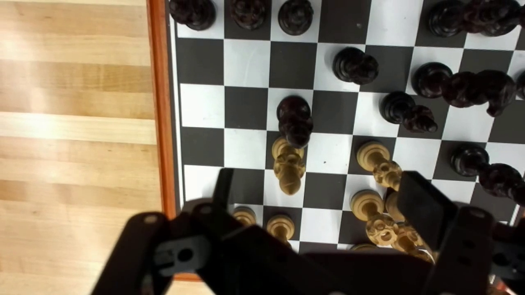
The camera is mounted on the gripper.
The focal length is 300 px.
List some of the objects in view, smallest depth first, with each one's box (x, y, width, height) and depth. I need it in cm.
dark brown chess piece: [278, 0, 36, 36], 19.2 cm
dark brown chess piece: [333, 47, 46, 38], 21.5 cm
dark brown chess piece: [277, 95, 36, 54], 22.1 cm
dark brown chess piece: [428, 0, 37, 37], 22.7 cm
gold chess piece: [272, 137, 34, 58], 22.8 cm
dark brown chess piece: [412, 62, 104, 55], 24.2 cm
dark brown chess piece: [379, 91, 59, 42], 25.2 cm
dark brown chess piece: [450, 143, 75, 63], 26.5 cm
gold chess piece: [356, 142, 46, 49], 26.6 cm
black and white chessboard: [169, 0, 356, 253], 26.7 cm
gold chess piece: [392, 223, 42, 40], 27.8 cm
gold chess piece: [350, 190, 48, 55], 28.6 cm
gold chess piece: [267, 215, 27, 33], 30.1 cm

